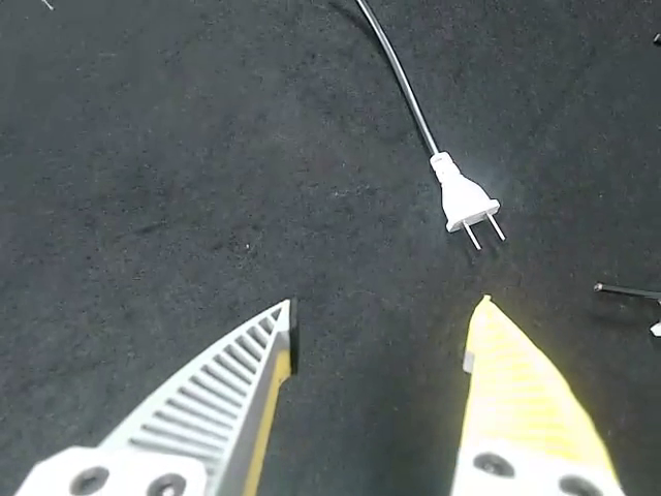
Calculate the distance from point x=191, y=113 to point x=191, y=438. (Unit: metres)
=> 0.189 m
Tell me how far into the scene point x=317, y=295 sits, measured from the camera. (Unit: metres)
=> 0.208 m
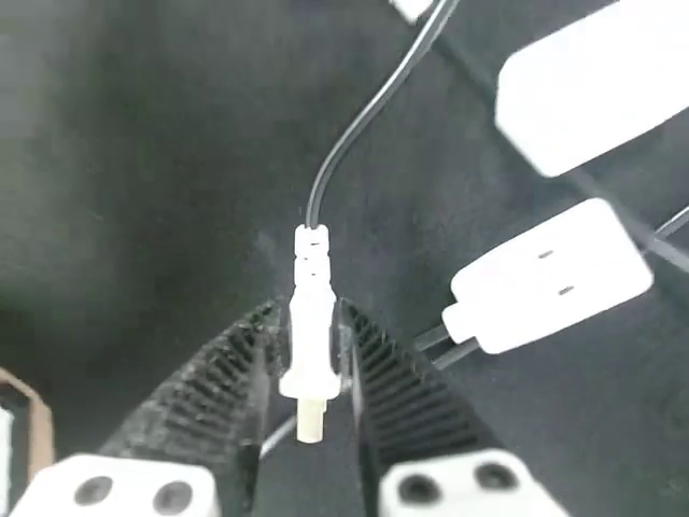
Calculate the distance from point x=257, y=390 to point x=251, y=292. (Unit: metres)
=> 0.073 m
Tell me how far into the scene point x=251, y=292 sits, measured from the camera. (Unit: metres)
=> 0.172 m
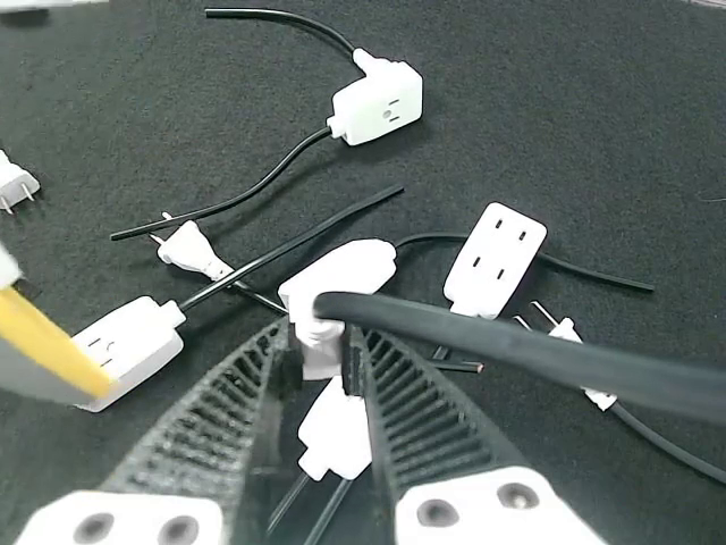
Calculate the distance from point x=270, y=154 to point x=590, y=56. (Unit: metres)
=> 0.206 m
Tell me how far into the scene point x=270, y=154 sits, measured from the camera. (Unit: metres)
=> 0.297 m
